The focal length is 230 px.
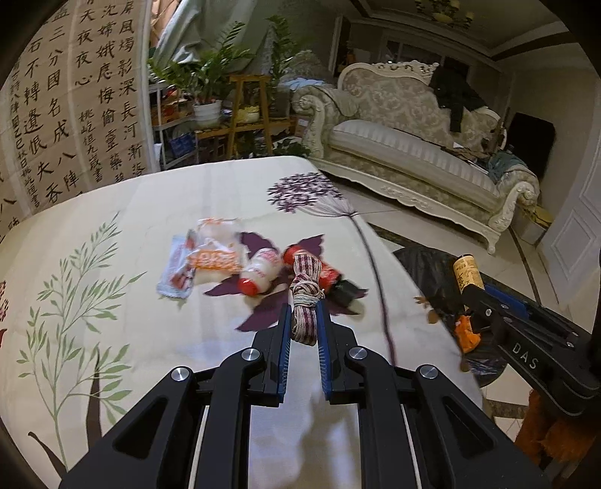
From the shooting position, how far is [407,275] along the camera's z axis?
220 mm

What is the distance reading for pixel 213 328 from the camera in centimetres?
16.1

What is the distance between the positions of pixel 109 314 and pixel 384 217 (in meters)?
1.510

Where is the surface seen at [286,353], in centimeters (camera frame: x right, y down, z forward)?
(-0.7, 3.8, 8.2)

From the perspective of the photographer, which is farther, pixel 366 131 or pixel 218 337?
pixel 366 131

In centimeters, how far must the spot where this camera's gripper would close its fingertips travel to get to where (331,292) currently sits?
5.8

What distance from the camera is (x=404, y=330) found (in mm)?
175

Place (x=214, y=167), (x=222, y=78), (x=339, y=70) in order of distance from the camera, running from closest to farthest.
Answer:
1. (x=214, y=167)
2. (x=222, y=78)
3. (x=339, y=70)

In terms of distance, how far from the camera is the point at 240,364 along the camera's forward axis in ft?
0.232

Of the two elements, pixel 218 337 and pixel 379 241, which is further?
pixel 379 241

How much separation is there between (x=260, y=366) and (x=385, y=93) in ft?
7.185

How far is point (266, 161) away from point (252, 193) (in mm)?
118

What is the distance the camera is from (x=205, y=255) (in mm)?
191

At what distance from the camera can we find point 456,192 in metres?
1.232

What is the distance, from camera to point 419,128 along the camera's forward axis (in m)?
1.580

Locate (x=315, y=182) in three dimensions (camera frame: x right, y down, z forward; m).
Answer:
(0.019, -0.105, 0.336)

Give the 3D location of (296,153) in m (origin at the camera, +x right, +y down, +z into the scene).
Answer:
(-0.041, -0.651, 1.410)

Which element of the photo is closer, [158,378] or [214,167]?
[158,378]

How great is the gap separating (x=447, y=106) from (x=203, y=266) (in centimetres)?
215.7

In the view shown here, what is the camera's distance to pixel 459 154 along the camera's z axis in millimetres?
1252

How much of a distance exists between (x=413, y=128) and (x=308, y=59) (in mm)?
2360

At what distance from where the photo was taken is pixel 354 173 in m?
1.516

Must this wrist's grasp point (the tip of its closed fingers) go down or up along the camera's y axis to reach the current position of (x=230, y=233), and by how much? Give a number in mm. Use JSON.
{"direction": "up", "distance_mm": 54}

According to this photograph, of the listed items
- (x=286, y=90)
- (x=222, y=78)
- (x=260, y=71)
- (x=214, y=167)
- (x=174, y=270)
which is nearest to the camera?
(x=174, y=270)

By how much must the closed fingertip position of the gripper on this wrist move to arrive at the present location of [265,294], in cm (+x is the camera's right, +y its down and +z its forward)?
(-3.1, 0.0, 5.9)

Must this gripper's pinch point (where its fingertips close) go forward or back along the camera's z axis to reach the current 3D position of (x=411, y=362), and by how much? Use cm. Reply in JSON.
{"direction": "forward", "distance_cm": 2.3}
